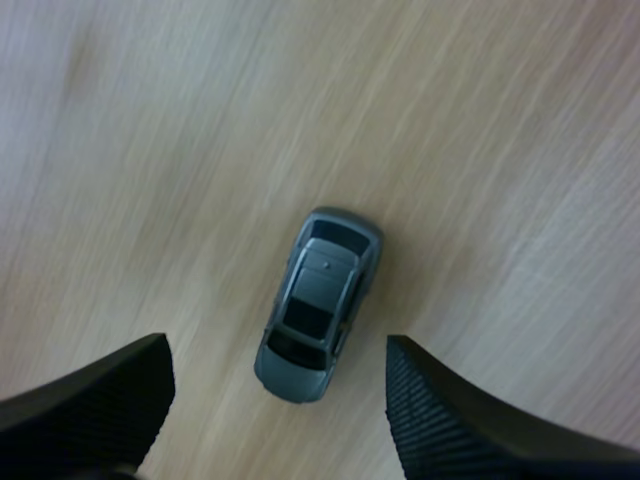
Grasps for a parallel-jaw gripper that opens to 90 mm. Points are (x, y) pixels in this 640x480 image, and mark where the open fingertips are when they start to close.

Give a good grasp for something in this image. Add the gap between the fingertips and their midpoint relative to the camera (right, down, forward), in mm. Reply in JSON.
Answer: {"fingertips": [[251, 278], [383, 330]], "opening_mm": 49, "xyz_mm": [-2, 21, 133]}

